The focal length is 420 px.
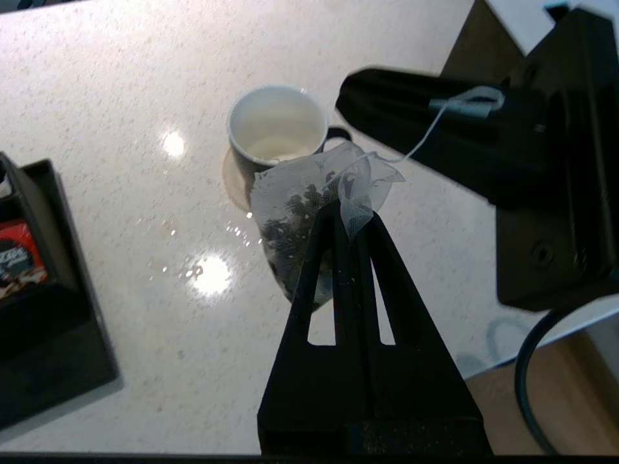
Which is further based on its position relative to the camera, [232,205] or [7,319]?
[232,205]

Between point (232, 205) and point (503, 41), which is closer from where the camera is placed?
point (503, 41)

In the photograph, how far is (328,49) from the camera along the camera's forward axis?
0.546m

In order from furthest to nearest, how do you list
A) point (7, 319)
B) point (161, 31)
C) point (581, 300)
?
point (161, 31) > point (7, 319) > point (581, 300)

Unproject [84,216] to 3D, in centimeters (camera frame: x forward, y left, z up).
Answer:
(43.4, 23.3, 1.6)

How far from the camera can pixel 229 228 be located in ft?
1.457

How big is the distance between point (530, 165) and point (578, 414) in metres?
1.406

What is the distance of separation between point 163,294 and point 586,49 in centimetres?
37.7

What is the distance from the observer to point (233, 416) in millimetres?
373

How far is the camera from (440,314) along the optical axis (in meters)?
0.420

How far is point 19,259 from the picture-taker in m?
0.362

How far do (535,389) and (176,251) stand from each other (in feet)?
3.991

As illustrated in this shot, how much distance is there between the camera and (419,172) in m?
0.482

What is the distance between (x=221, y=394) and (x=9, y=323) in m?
0.192

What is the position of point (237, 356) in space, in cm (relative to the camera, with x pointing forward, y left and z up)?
(39.4, 6.8, -11.6)

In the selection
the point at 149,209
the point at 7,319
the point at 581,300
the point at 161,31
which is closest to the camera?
the point at 581,300

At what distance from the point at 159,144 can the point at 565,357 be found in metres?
1.333

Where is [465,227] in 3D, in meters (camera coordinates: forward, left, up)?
(0.460, -0.170, 0.006)

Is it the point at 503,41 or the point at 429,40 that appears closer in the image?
the point at 503,41

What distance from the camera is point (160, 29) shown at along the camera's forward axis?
0.536 meters

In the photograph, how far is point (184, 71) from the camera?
51.5cm

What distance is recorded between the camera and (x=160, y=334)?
396mm

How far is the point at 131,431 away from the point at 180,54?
0.427 m
